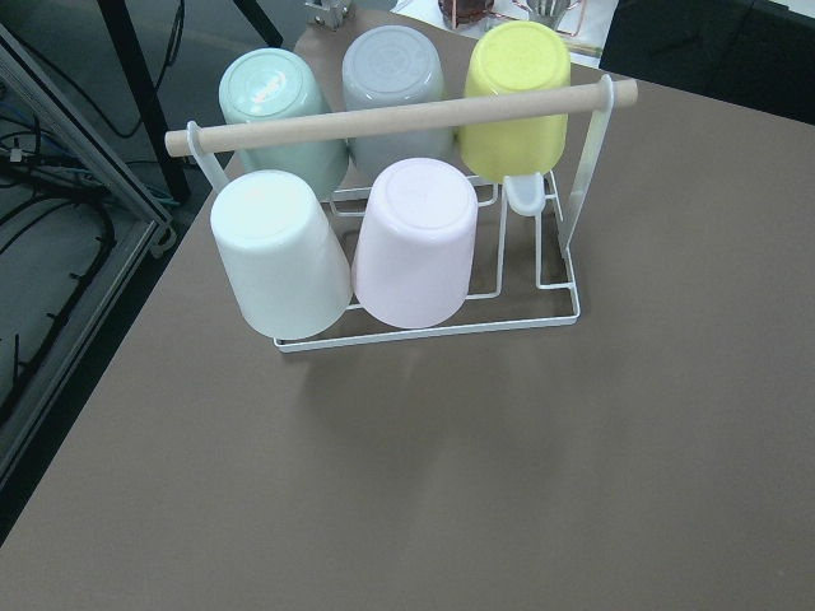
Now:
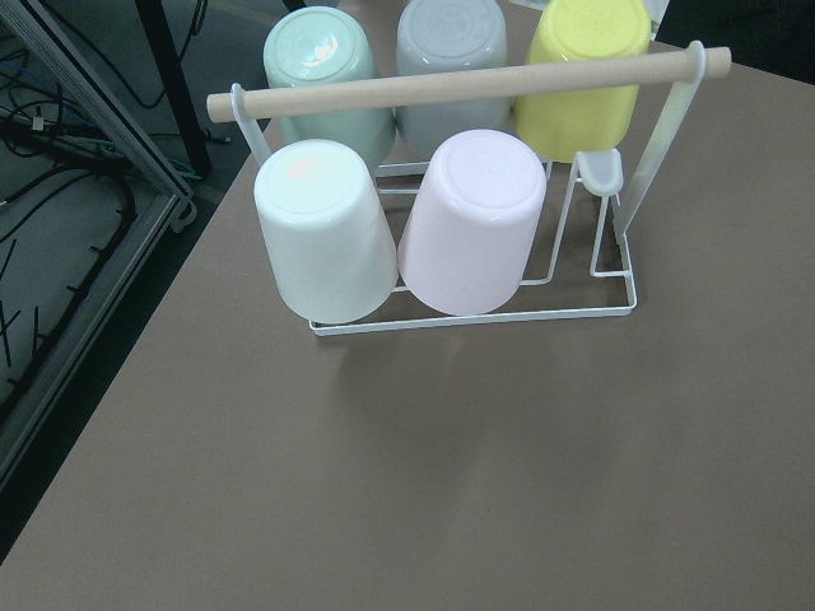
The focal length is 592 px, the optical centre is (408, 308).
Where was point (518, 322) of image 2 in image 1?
[471, 334]
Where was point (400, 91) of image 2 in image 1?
[343, 125]
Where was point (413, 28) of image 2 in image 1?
[355, 67]
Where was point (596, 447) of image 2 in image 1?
[545, 448]
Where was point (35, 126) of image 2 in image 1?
[13, 157]
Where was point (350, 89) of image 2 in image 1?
[297, 125]
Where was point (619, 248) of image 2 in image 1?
[564, 262]
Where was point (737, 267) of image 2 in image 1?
[673, 277]
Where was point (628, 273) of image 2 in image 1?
[572, 284]
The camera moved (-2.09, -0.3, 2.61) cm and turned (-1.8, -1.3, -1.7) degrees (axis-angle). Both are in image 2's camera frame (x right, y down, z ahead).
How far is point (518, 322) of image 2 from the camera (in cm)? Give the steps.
Match in image 1: (471, 334)
Lens distortion: small
Corrected for the turn = (471, 334) rotated by (1.8, 1.3, 1.7) degrees = (484, 317)
Disparity in x = 484 − 518 = -34 px
Pixels from centre = 484 − 408 = 76 px
Depth = (focal length × move right − pixels from centre × move ahead) / disparity = (592 × (-2.09) − 76 × 2.61) / (-34) = (-1237.28 − 198.36) / (-34) = -1435.64 / (-34) = 42.2 cm
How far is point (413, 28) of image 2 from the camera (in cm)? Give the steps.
Match in image 1: (355, 67)
Lens distortion: small
Corrected for the turn = (355, 67) rotated by (1.8, 1.3, 1.7) degrees = (375, 44)
Disparity in x = 375 − 413 = -38 px
Pixels from centre = 375 − 408 = -33 px
Depth = (focal length × move right − pixels from centre × move ahead) / disparity = (592 × (-2.09) − (-33) × 2.61) / (-38) = (-1237.28 − (-86.13)) / (-38) = -1151.15 / (-38) = 30.3 cm
